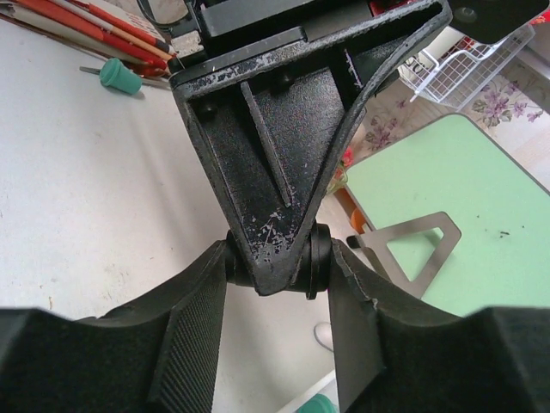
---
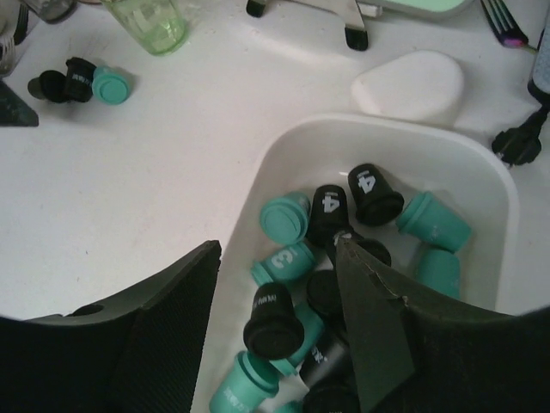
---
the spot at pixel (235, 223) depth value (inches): 8.6
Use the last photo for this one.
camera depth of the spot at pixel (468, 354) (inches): 2.0
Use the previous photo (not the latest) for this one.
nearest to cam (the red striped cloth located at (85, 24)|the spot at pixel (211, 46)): spot at pixel (211, 46)
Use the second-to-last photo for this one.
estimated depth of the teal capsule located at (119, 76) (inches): 16.3
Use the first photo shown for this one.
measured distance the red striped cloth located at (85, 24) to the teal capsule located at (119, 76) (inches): 4.1
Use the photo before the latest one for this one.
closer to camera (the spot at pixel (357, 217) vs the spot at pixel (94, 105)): spot at pixel (94, 105)
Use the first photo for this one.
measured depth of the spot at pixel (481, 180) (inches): 20.0
